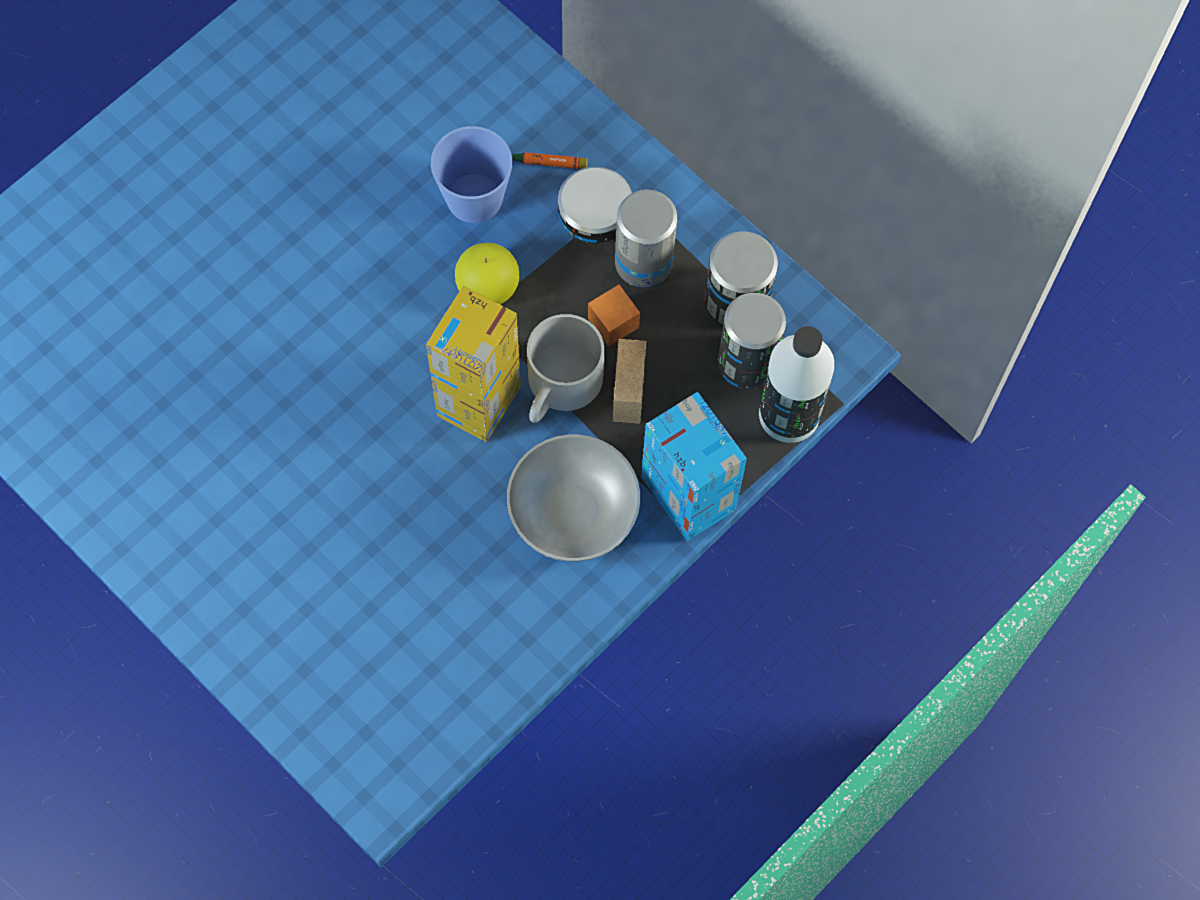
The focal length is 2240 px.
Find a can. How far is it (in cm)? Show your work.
Location: (645, 238)
Endpoints: (616, 237), (674, 240)
Span in pixels = √((674 − 616)² + (240 − 237)²) = 58 px
Actual span ≈ 6.3 cm
Distance from the camera = focal length × actual span ÷ span in pixels = 2240 × 6.3 ÷ 58 = 243.3 cm
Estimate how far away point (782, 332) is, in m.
2.40
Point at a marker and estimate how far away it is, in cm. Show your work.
Location: (550, 160)
Endpoints: (512, 157), (586, 163)
Span in pixels = √((586 − 512)² + (163 − 157)²) = 74 px
Actual span ≈ 8.7 cm
Distance from the camera = focal length × actual span ÷ span in pixels = 2240 × 8.7 ÷ 74 = 263.4 cm
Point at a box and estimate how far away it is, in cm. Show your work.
Location: (629, 381)
Endpoints: (626, 422), (632, 340)
Span in pixels = √((632 − 626)² + (422 − 340)²) = 82 px
Actual span ≈ 9.1 cm
Distance from the camera = focal length × actual span ÷ span in pixels = 2240 × 9.1 ÷ 82 = 248.6 cm
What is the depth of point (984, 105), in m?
2.70
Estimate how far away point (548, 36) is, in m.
3.69
